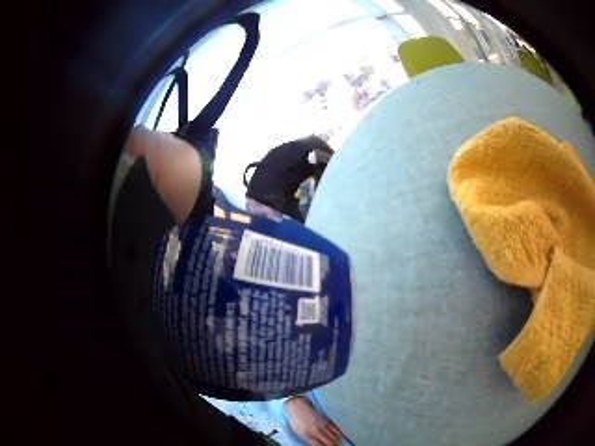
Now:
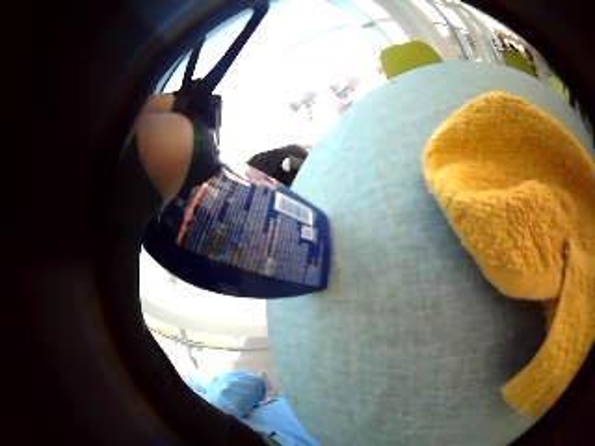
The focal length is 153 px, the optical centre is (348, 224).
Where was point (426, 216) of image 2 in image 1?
[448, 218]
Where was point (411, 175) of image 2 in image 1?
[437, 182]
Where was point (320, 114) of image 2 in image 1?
[335, 104]
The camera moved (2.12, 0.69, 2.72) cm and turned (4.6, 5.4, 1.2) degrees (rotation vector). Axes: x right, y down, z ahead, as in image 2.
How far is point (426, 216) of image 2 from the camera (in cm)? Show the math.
In image 1: (448, 218)
Lens distortion: too large to triangulate
Depth ≈ 9.1 cm
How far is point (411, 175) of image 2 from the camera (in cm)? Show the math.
In image 1: (437, 182)
Lens distortion: too large to triangulate
Depth ≈ 10.9 cm
